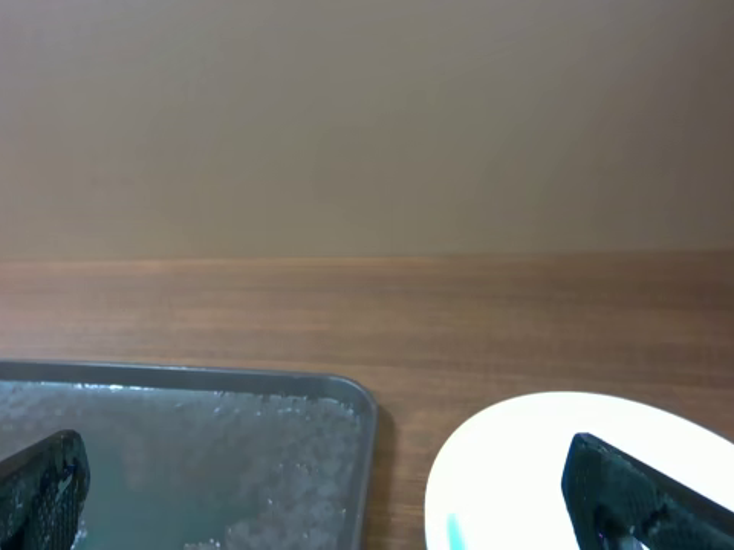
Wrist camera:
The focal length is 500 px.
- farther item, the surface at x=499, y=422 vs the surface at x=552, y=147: the surface at x=552, y=147
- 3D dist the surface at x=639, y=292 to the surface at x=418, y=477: 0.33 metres
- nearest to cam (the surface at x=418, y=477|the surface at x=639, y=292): the surface at x=418, y=477
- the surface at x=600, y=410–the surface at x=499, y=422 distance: 0.06 metres
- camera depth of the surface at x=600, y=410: 0.32 metres
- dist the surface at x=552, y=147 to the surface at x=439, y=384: 0.31 metres
